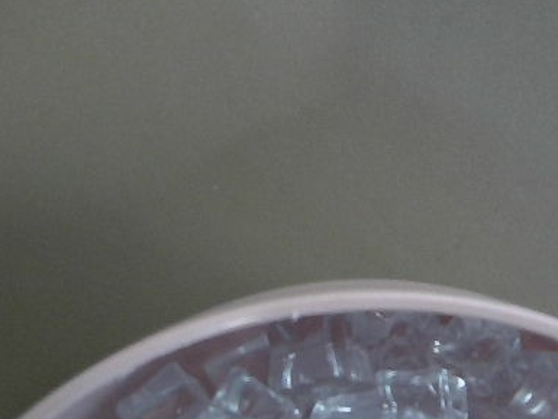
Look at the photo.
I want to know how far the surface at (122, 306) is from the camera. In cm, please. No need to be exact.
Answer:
approx. 23cm
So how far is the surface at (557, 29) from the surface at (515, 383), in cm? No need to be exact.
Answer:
approx. 11cm
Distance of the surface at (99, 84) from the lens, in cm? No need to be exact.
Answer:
approx. 22cm
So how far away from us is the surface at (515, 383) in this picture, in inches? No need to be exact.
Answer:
approx. 6in
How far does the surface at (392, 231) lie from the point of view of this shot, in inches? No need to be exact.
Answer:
approx. 9in
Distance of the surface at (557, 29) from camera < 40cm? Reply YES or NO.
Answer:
YES
